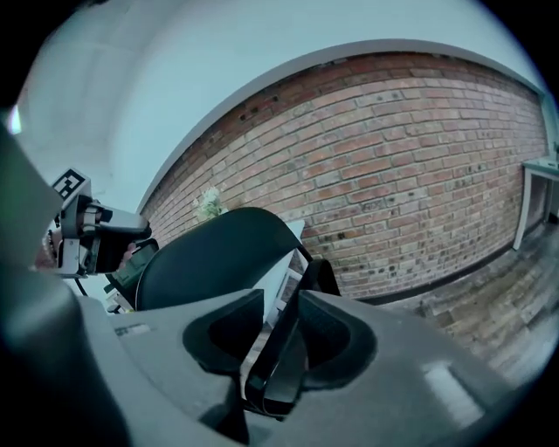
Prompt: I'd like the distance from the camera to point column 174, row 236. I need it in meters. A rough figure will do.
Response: 1.17 m

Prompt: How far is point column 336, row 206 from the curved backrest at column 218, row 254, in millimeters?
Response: 552 mm

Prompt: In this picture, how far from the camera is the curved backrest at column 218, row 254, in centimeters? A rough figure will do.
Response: 25 cm

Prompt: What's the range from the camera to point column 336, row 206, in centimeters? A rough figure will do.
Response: 60 cm

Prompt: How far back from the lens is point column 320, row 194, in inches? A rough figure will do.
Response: 24 in

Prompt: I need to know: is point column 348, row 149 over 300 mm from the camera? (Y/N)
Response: Y

